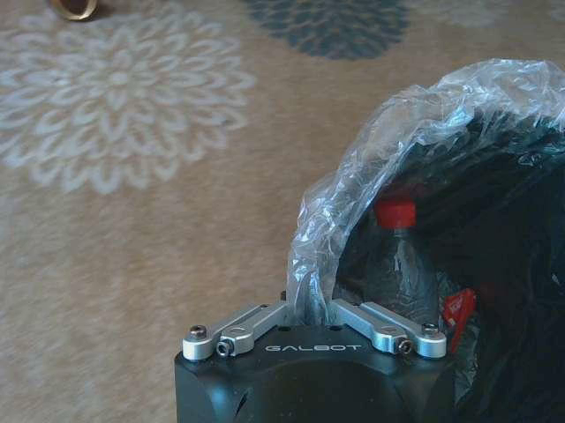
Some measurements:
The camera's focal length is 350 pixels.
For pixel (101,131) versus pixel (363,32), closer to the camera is pixel (101,131).
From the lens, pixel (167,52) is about 0.625 m away.
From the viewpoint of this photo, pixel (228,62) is 0.636 m away.
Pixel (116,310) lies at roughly 0.429 m from the camera.
